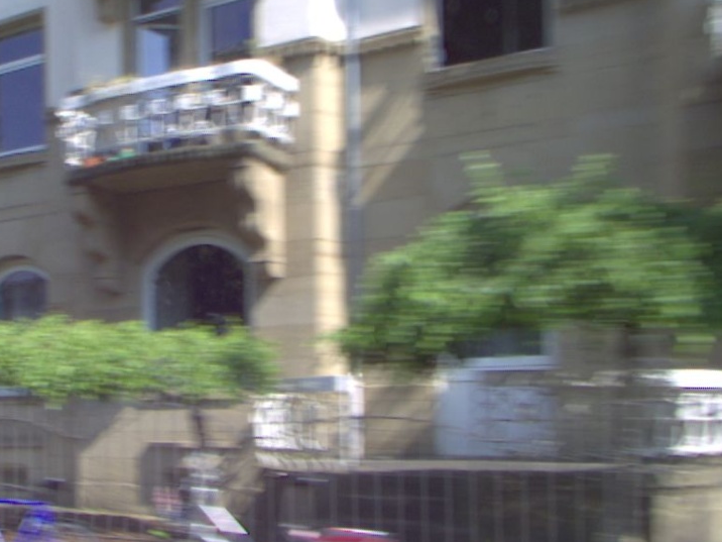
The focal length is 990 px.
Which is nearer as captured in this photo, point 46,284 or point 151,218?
point 151,218

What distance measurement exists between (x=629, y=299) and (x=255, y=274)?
688cm

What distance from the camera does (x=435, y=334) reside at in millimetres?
6907

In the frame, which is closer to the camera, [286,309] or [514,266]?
[514,266]

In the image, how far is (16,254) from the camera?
14933 millimetres

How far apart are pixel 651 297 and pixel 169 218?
27.6 ft

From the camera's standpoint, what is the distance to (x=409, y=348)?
22.7ft

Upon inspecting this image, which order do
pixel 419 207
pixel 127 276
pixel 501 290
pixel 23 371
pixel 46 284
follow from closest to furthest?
pixel 501 290 < pixel 23 371 < pixel 419 207 < pixel 127 276 < pixel 46 284

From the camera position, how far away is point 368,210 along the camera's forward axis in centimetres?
1288

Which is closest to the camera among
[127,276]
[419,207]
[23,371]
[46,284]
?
[23,371]

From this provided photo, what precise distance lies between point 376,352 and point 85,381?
2.94 metres

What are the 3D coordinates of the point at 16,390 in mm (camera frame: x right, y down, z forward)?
(-3296, 1059, 9107)

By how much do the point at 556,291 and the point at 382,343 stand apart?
131 centimetres

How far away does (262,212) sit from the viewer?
40.7 feet

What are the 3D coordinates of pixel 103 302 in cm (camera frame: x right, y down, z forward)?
(-364, 38, 1376)

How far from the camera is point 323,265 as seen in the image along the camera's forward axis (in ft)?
41.5

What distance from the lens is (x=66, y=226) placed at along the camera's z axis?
14612 mm

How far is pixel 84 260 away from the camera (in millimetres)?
13955

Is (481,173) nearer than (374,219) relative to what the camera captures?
Yes

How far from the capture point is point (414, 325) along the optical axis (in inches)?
276

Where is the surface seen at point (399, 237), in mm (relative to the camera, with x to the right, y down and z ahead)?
(428, -373, 12706)

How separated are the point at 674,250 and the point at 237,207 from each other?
7.52 metres

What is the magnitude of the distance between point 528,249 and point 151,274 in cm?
800
